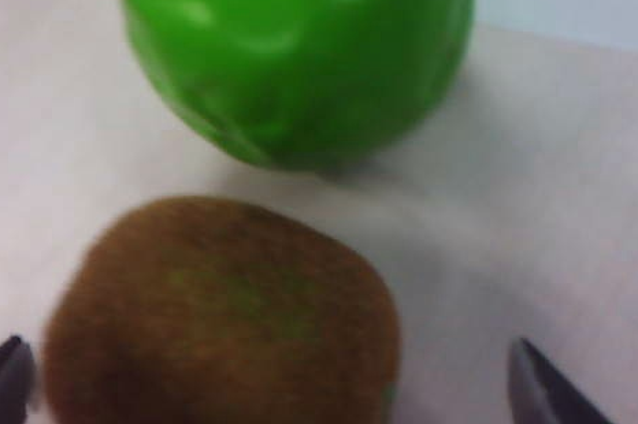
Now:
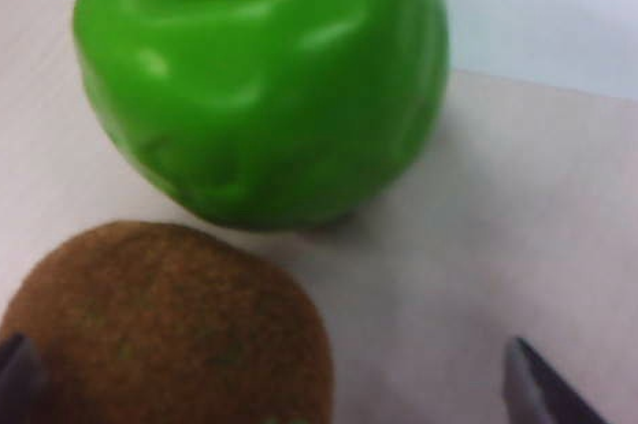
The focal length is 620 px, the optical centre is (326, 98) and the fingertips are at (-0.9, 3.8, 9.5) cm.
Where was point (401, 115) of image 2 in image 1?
[429, 61]
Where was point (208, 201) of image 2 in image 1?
[247, 141]
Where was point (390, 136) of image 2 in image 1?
[419, 80]
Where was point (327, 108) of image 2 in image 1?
[362, 52]
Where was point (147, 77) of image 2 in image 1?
[191, 24]
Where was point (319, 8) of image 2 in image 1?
out of view
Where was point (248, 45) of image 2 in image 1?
out of view
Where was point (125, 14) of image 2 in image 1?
out of view
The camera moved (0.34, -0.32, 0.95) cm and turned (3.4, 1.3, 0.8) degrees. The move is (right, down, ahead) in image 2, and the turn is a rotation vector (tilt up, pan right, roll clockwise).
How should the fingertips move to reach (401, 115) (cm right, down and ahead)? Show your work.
In image 1: (429, 61)
Lens distortion: small
With the camera's turn undone = (429, 61) rotated by (-3.4, -1.3, -0.8) degrees = (414, 97)
Shift in y = 97 − 115 = -18 px
Pixels from centre = 97 − 98 = -1 px
Depth = (focal length × move down − pixels from centre × move ahead) ÷ shift = (620 × (-0.32) − (-1) × 0.95) ÷ (-18) = (-198.4 − (-0.95)) ÷ (-18) = -197.45 ÷ (-18) = 11.0 cm
Right of the camera = (x − centre x) × depth ÷ focal length = (401 − 326) × 11.0 ÷ 620 = 1.3 cm
Down from the camera = (y − centre y) × depth ÷ focal length = (115 − 98) × 11.0 ÷ 620 = 0.3 cm
Offset = (right, down, depth) − fingertips = (1.3, 0.3, 11.0) − (-0.9, 3.8, 9.5) = (2.2, -3.5, 1.5) cm
Would the fingertips close on that exact spot? no
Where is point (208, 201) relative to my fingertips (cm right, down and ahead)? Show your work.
In image 1: (247, 141)
Lens distortion: small
With the camera's turn undone = (247, 141) rotated by (-3.4, -1.3, -0.8) degrees = (233, 180)
Shift in x = 233 − 208 = 25 px
Pixels from centre = 233 − 326 = -93 px
Depth = (focal length × move right − pixels from centre × move ahead) ÷ shift = (620 × 0.34 − (-93) × 0.95) ÷ 25 = (210.8 − (-88.35)) ÷ 25 = 299.15 ÷ 25 = 12.0 cm
Right of the camera = (x − centre x) × depth ÷ focal length = (208 − 326) × 12.0 ÷ 620 = -2.3 cm
Down from the camera = (y − centre y) × depth ÷ focal length = (201 − 98) × 12.0 ÷ 620 = 2.0 cm
Offset = (right, down, depth) − fingertips = (-2.3, 2.0, 12.0) − (-0.9, 3.8, 9.5) = (-1.4, -1.8, 2.5) cm
Would the fingertips close on that exact spot? no
